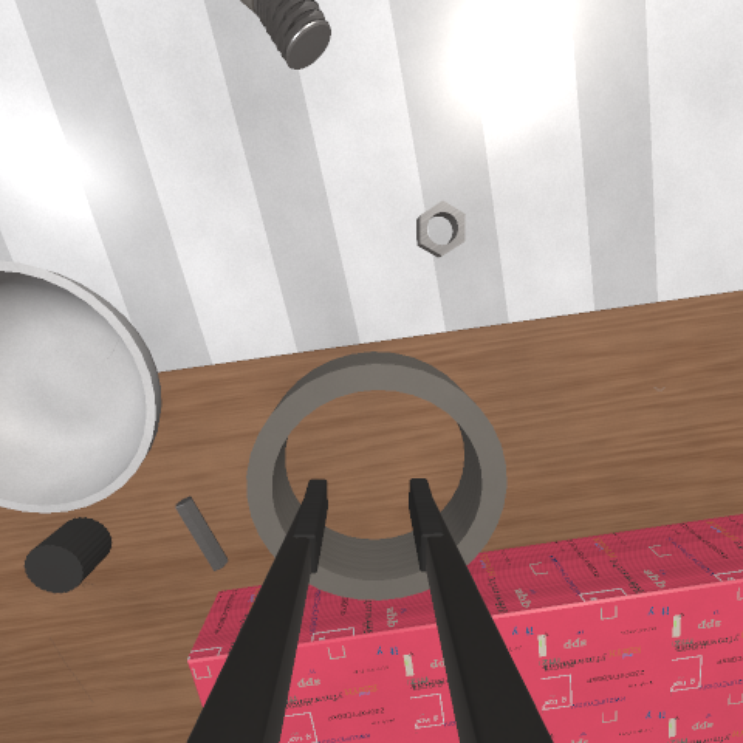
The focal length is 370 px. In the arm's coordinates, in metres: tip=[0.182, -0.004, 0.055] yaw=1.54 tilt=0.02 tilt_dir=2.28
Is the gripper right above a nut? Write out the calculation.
Nut: pixel (452, 219)
Where the gripper would land: (366, 443)
Offset right in the image ≈ 0.031 m
Offset up in the image ≈ 0.088 m
Image right, in the arm's axes = (cos(yaw), sin(yaw)) = (cos(1.54), sin(1.54)) = (0.031, 1.000)
Image up, in the arm's axes = (-sin(yaw), cos(yaw)) = (-1.000, 0.031)
Move = offset right · image right + offset up · image up = 0.031 · (0.031, 1.000) + 0.088 · (-1.000, 0.031) = (-0.087, 0.034) m
New position = tip + move = (0.182, -0.004) + (-0.087, 0.034) = (0.095, 0.030) m
Distance to move = √((-0.087)² + 0.034²) = 0.093 m
Lined up (within 0.02 m)? 0.093 ≥ 0.02, so no
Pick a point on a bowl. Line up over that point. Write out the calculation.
Bowl: pixel (20, 386)
Where the gripper would land: (366, 443)
Offset right in the image ≈ -0.133 m
Offset up in the image ≈ 0.027 m
Image right, in the arm's axes = (cos(yaw), sin(yaw)) = (cos(1.54), sin(1.54)) = (0.031, 1.000)
Image up, in the arm's axes = (-sin(yaw), cos(yaw)) = (-1.000, 0.031)
Move = offset right · image right + offset up · image up = -0.133 · (0.031, 1.000) + 0.027 · (-1.000, 0.031) = (-0.031, -0.132) m
New position = tip + move = (0.182, -0.004) + (-0.031, -0.132) = (0.151, -0.136) m
Distance to move = √((-0.031)² + (-0.132)²) = 0.136 m
Lined up to begin with (within 0.02 m)? 0.136 ≥ 0.02, so no
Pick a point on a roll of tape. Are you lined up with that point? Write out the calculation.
Roll of tape: pixel (390, 556)
Where the gripper would land: (366, 443)
Offset right in the image ≈ 0.009 m
Offset up in the image ≈ -0.045 m
Image right, in the arm's axes = (cos(yaw), sin(yaw)) = (cos(1.54), sin(1.54)) = (0.031, 1.000)
Image up, in the arm's axes = (-sin(yaw), cos(yaw)) = (-1.000, 0.031)
Move = offset right · image right + offset up · image up = 0.009 · (0.031, 1.000) + (-0.045) · (-1.000, 0.031) = (0.045, 0.008) m
New position = tip + move = (0.182, -0.004) + (0.045, 0.008) = (0.227, 0.004) m
Distance to move = √(0.045² + 0.008²) = 0.046 m
Lined up (within 0.02 m)? 0.046 ≥ 0.02, so no
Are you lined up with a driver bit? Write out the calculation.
Driver bit: pixel (202, 533)
Where the gripper would land: (366, 443)
Offset right in the image ≈ -0.070 m
Offset up in the image ≈ -0.036 m
Image right, in the arm's axes = (cos(yaw), sin(yaw)) = (cos(1.54), sin(1.54)) = (0.031, 1.000)
Image up, in the arm's axes = (-sin(yaw), cos(yaw)) = (-1.000, 0.031)
Move = offset right · image right + offset up · image up = -0.070 · (0.031, 1.000) + (-0.036) · (-1.000, 0.031) = (0.034, -0.071) m
New position = tip + move = (0.182, -0.004) + (0.034, -0.071) = (0.216, -0.075) m
Distance to move = √(0.034² + (-0.071)²) = 0.079 m
Lined up (within 0.02 m)? 0.079 ≥ 0.02, so no
